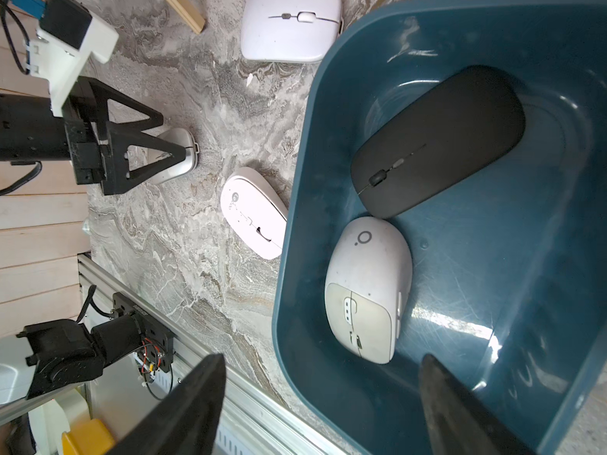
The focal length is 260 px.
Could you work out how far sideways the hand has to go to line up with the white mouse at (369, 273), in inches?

Best guess: 1.3 in to the right.

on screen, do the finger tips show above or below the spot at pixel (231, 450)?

In the frame, the finger tips are above the spot at pixel (231, 450).

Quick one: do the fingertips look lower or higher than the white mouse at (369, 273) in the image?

The fingertips are lower in the image.

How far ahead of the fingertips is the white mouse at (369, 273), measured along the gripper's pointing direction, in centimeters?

That'd be 8.9 cm.

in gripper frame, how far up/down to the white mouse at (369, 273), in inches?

The gripper should go 1.1 in down.

